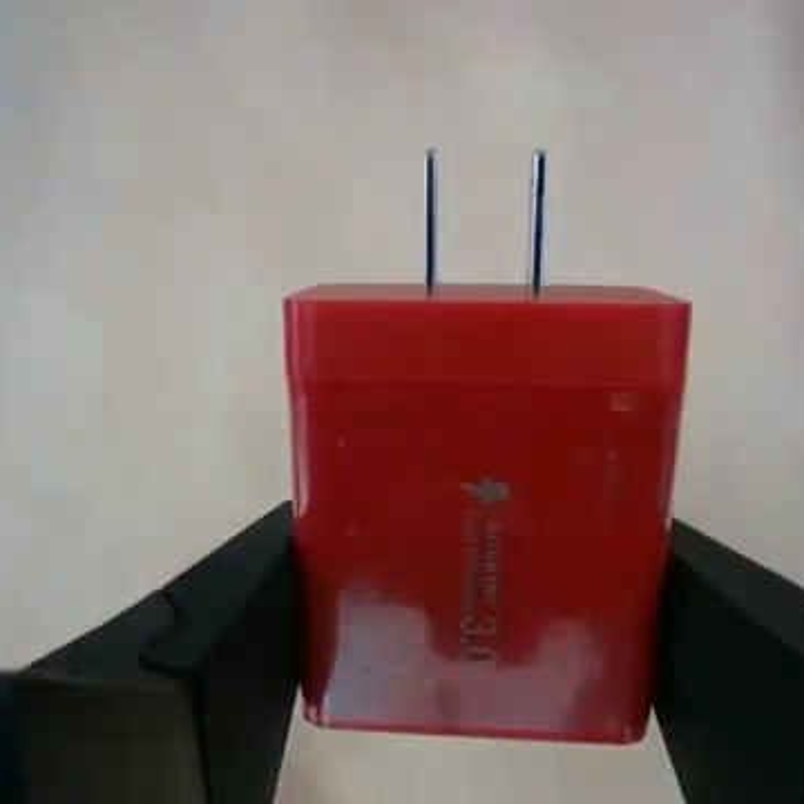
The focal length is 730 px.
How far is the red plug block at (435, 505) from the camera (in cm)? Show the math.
Actual size: about 4.3 cm
Opposite edges: (292, 499), (669, 517)
Apparent size = sqrt((669 - 292)^2 + (517 - 499)^2) = 377 px
Distance = focal length * actual size / apparent size = 730 * 4.3 / 377 = 8.3 cm
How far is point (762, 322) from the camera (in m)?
0.163
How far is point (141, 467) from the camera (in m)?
0.209
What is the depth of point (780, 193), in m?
0.166
